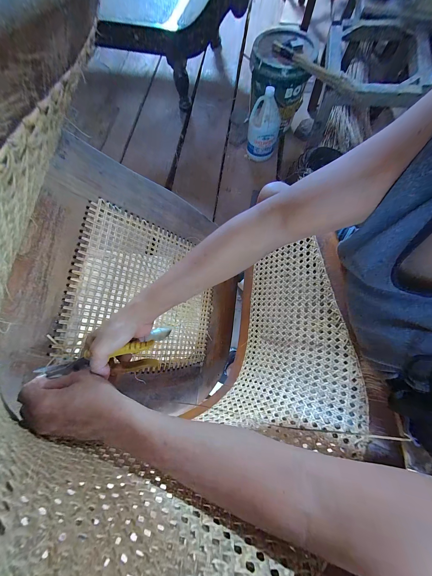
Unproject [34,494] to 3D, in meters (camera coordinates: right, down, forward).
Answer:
(-0.128, 0.145, 0.142)

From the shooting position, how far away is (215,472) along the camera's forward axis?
209 millimetres

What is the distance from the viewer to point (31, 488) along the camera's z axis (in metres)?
0.14

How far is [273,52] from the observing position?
83.5cm

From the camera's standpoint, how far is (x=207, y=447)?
0.23m

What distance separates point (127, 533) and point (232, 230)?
0.32m

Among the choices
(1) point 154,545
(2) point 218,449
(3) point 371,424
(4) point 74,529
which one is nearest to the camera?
(4) point 74,529

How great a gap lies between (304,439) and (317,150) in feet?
3.63

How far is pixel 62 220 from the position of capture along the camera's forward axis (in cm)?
35.1

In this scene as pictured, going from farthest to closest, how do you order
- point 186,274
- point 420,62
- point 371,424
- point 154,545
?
point 420,62 → point 371,424 → point 186,274 → point 154,545

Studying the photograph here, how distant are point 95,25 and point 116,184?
1.37 m

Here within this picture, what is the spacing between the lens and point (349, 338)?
0.41 m

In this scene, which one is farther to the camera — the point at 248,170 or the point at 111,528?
the point at 248,170

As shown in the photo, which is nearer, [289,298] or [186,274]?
[186,274]

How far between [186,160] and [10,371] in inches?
51.37

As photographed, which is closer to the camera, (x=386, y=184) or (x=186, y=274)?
(x=386, y=184)

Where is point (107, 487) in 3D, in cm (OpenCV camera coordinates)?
(-10.9, 20.1, 20.3)

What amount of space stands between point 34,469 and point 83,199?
390 mm

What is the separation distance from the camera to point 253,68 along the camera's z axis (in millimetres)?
879

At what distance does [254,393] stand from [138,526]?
31.6 cm

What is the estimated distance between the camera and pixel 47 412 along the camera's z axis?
0.23m

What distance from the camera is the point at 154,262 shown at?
46.8 centimetres

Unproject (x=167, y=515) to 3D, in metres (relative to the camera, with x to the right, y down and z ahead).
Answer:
(-0.048, 0.221, 0.196)
